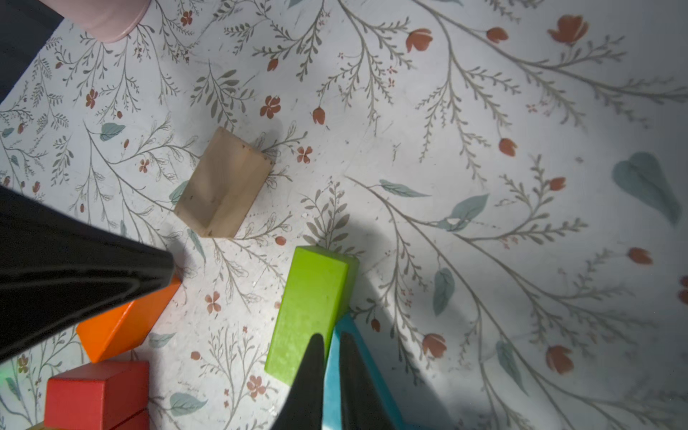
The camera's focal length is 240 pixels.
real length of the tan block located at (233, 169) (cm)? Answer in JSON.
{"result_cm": 5.8}
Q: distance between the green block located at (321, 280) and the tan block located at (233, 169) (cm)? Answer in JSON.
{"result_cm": 8.0}
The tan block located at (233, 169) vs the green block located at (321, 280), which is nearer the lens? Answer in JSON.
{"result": "green block"}
